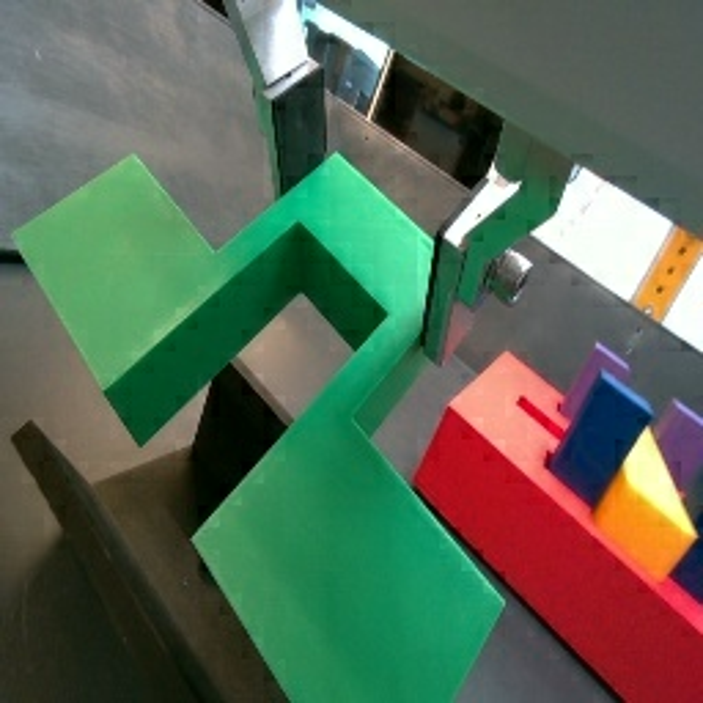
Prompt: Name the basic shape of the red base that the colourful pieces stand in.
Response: Long rectangular block

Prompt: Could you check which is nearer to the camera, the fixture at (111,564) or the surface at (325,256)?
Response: The fixture at (111,564).

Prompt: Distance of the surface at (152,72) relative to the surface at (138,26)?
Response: 2.9 cm.

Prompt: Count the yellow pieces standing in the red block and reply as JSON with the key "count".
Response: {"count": 1}

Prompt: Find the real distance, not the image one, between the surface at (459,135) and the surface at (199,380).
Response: 269.7 cm.

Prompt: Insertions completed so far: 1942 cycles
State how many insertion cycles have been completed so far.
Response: 1942 cycles

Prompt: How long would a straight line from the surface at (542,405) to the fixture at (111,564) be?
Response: 35.8 cm.

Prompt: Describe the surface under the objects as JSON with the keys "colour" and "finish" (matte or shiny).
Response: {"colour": "dark grey", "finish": "matte"}

